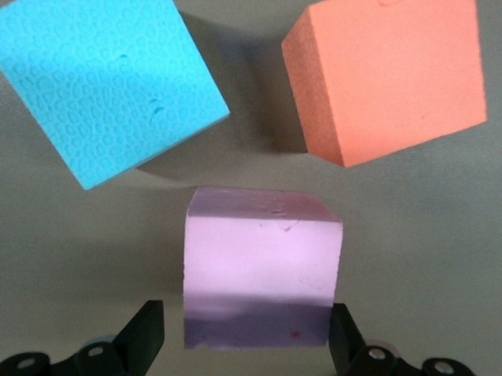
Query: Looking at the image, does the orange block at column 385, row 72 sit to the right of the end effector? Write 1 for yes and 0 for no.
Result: 1
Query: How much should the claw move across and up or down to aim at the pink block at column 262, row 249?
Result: Right: 9 millimetres, up: 46 millimetres
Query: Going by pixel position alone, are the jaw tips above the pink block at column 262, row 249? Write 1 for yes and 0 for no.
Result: 0
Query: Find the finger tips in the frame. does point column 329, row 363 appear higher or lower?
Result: Lower
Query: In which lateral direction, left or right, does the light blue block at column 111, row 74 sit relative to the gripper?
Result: Left
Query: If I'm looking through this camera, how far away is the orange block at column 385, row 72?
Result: 118 millimetres
